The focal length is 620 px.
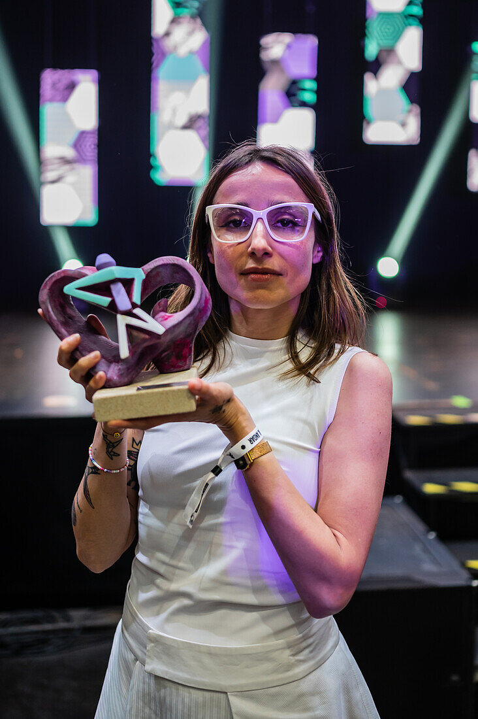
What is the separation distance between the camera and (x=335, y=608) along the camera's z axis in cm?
93

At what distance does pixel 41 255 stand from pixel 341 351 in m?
4.76

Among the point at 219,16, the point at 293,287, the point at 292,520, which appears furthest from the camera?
the point at 219,16

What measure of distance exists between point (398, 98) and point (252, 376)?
4.97m

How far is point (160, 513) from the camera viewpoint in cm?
103

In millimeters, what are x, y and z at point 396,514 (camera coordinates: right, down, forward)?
(579, 570, 2270)

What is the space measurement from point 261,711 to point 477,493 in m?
1.70

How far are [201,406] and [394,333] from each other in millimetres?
4085

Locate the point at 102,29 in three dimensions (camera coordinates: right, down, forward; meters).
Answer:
(-1.11, -2.67, 5.00)

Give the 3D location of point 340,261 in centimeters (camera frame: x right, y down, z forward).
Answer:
(21, -20, 128)

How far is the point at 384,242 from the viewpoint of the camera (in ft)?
18.3

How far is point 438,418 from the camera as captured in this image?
8.52ft

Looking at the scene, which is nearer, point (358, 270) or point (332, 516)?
point (332, 516)

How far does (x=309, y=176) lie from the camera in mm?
1121

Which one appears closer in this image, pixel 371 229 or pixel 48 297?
pixel 48 297

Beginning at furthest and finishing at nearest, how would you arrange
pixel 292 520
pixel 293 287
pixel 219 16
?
pixel 219 16 → pixel 293 287 → pixel 292 520

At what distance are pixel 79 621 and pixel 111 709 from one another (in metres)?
1.59

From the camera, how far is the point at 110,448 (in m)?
1.01

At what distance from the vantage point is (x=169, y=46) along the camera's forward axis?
198 inches

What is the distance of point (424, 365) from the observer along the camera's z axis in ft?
12.2

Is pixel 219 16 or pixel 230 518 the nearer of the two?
pixel 230 518

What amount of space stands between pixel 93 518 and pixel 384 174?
515cm

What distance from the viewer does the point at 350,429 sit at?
3.26 feet
